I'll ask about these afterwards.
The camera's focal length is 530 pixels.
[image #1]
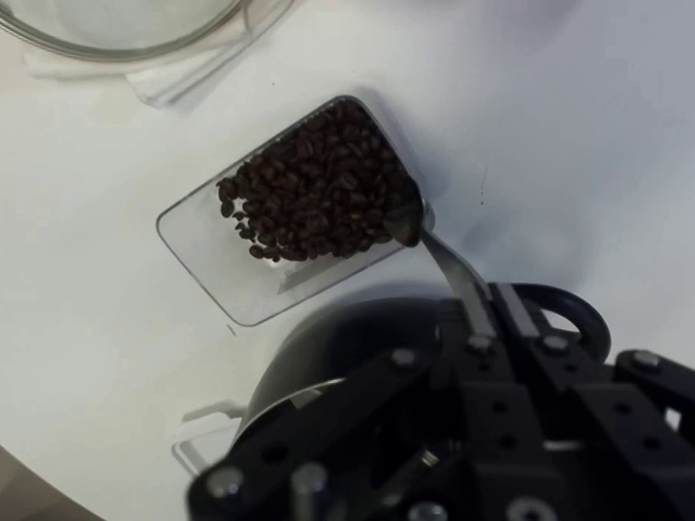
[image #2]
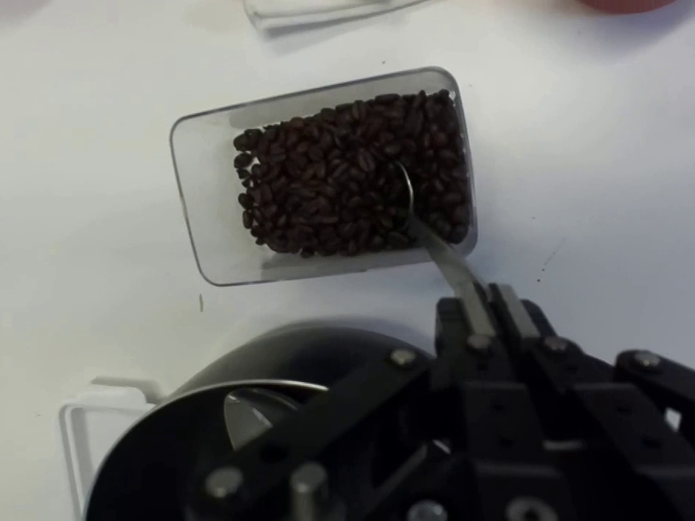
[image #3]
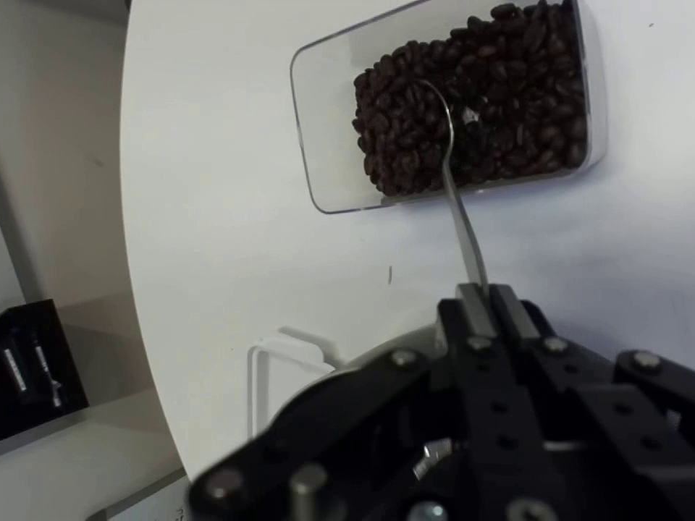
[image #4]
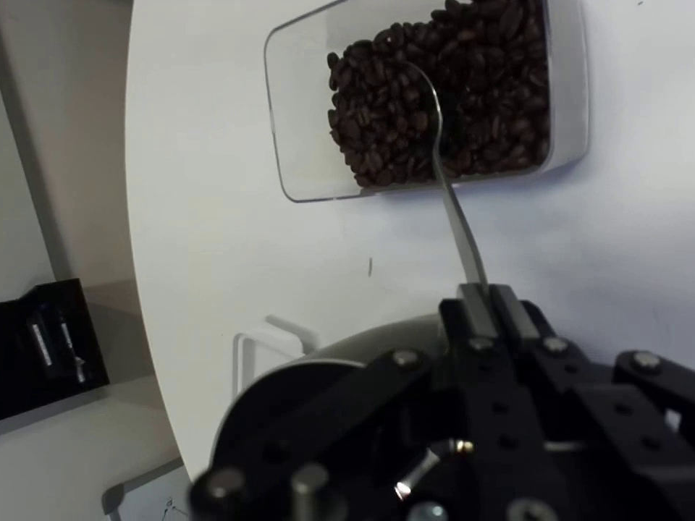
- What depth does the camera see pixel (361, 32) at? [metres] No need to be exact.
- 0.32 m
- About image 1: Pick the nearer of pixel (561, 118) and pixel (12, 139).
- pixel (561, 118)
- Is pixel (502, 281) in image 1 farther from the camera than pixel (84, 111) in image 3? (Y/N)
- N
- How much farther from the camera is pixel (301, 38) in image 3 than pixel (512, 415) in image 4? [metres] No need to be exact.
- 0.27 m
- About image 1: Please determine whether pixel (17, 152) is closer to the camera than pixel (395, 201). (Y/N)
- N
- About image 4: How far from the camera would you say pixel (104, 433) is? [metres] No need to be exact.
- 1.13 m
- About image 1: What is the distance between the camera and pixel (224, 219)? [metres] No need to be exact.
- 0.38 m
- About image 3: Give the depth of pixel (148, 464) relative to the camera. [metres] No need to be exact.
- 1.19 m
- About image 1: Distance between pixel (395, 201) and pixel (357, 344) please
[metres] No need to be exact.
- 0.10 m
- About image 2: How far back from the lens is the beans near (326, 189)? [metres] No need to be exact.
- 0.30 m
